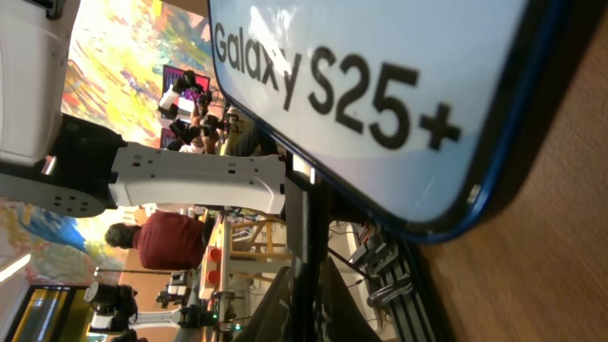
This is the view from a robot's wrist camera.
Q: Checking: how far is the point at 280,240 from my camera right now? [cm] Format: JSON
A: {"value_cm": 288.1}
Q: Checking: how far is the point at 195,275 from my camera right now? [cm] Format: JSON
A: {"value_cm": 220.9}
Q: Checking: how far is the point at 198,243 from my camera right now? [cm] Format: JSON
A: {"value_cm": 224.0}
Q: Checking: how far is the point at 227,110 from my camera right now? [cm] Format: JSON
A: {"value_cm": 221.4}
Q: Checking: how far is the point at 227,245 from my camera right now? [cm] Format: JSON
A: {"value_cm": 150.1}
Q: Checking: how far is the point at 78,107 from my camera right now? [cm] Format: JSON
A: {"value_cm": 234.3}
